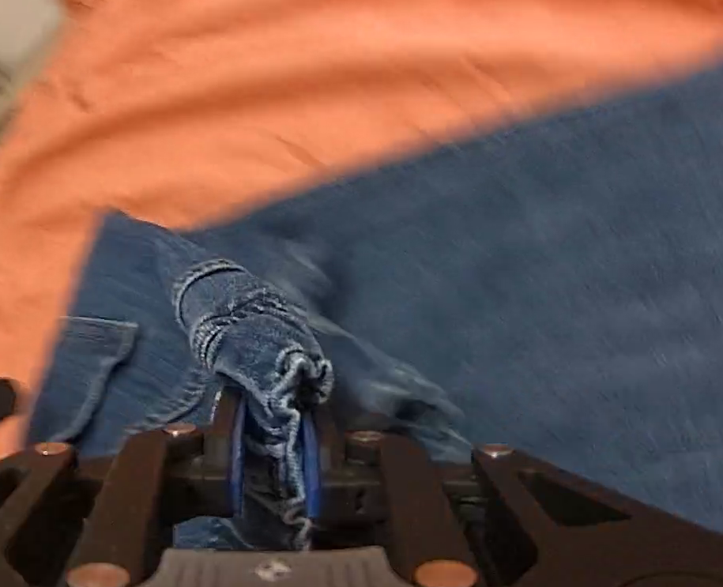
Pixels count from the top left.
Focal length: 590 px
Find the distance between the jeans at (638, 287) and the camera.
0.186 metres.
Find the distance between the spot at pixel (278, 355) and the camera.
0.129 metres.
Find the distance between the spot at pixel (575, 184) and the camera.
0.216 metres.
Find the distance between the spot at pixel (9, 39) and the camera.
1.419 metres.
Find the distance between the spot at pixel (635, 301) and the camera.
0.185 metres.
